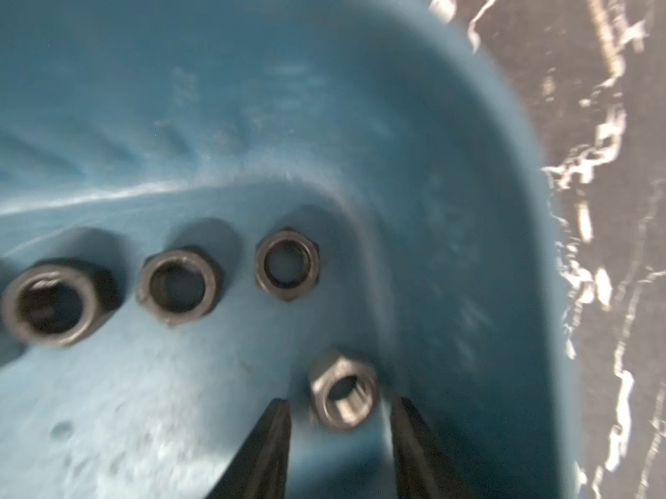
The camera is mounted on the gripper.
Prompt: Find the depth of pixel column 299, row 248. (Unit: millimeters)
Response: 97 mm

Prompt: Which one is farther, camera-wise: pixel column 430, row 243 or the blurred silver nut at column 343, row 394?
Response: The blurred silver nut at column 343, row 394

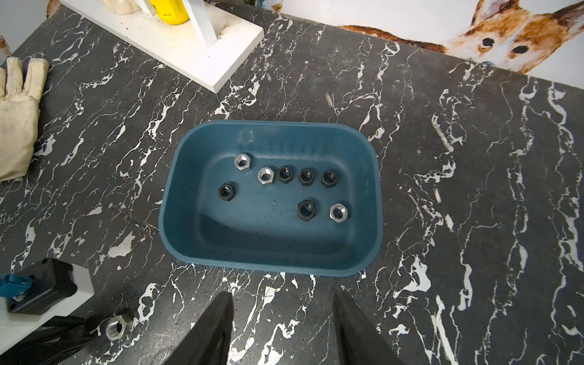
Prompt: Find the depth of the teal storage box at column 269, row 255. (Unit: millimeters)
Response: 270 mm

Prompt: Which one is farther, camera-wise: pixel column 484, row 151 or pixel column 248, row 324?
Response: Pixel column 484, row 151

